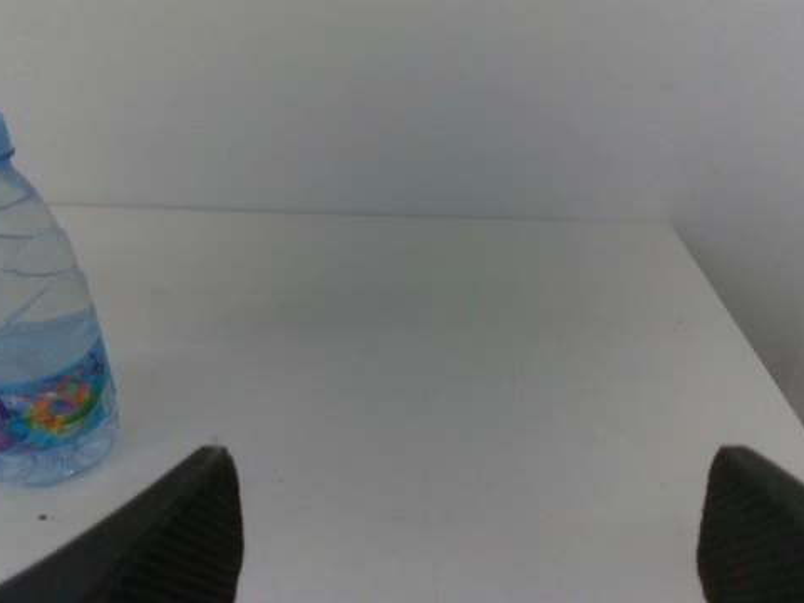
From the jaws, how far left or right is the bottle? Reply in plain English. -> Should be 17.7 cm to the left.
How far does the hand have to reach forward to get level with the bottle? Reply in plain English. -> 18.4 cm in the pointing direction.
